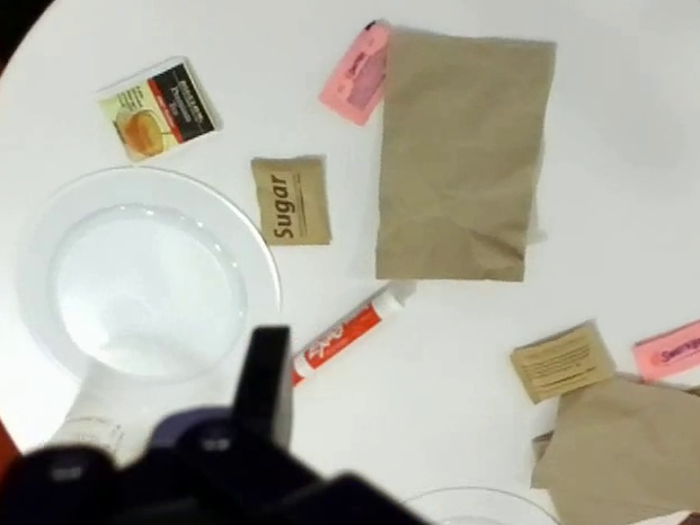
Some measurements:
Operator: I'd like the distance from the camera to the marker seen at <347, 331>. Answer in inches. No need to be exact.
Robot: 23 in, roughly.
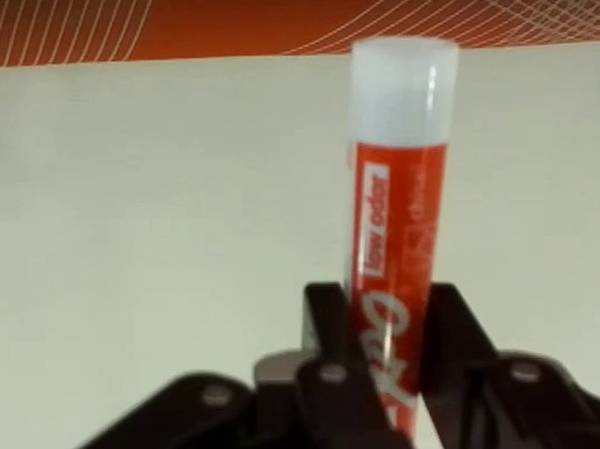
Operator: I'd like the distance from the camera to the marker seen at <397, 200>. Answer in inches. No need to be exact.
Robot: 6 in, roughly.
